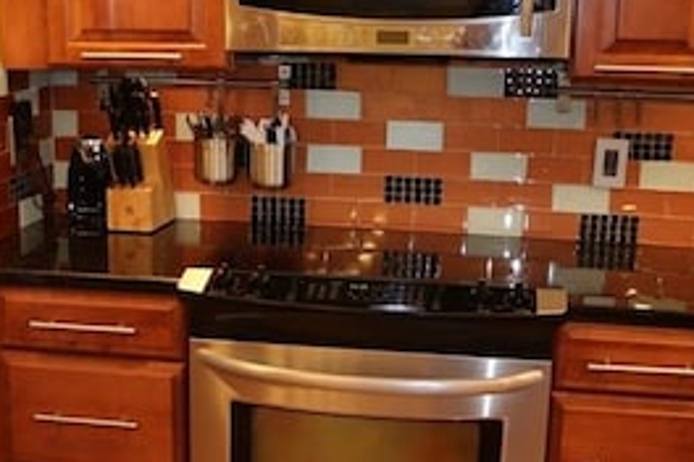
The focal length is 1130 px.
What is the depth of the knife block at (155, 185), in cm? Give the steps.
Opposite edges: (141, 139), (141, 234)
Actual size ≈ 24.1 cm
Apparent size = 234 − 139 = 95 px
Depth = focal length × actual size / apparent size = 1130 × 24.1 / 95 = 286.7 cm
